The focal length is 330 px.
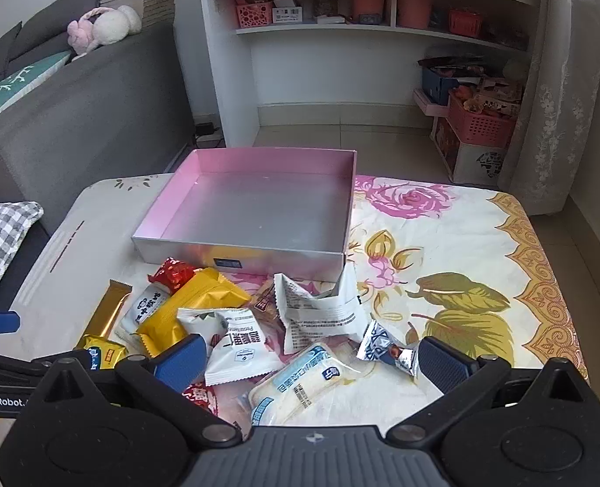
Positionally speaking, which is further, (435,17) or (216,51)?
(435,17)

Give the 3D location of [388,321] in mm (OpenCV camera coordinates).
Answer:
(89, 77, 311)

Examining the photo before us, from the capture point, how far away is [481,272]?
0.340m

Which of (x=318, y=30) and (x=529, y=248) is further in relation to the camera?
(x=318, y=30)

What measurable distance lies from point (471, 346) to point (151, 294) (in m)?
0.346

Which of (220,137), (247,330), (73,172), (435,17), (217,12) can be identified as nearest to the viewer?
(247,330)

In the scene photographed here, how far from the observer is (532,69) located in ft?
1.858

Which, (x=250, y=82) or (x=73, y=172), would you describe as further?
(x=250, y=82)

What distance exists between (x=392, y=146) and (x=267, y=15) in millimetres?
654

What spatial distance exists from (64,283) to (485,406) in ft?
1.634

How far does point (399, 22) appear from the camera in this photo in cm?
80.7

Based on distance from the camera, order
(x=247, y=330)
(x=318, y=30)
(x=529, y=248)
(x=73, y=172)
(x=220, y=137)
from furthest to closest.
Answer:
1. (x=220, y=137)
2. (x=318, y=30)
3. (x=73, y=172)
4. (x=529, y=248)
5. (x=247, y=330)

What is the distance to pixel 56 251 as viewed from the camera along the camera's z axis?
0.422m

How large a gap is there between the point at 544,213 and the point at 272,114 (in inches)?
41.86

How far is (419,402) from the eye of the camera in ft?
0.819

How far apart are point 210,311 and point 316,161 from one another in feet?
0.924

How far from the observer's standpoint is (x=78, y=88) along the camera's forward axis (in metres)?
0.550

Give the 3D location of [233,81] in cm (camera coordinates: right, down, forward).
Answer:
(-20.8, -49.8, 89.4)

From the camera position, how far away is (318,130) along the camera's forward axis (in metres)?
1.245

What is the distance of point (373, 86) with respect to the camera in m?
1.150

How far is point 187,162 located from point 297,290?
299 mm

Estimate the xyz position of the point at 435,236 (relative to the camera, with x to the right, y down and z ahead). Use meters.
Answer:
(0.170, -0.010, 0.384)

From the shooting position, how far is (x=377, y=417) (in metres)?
0.245
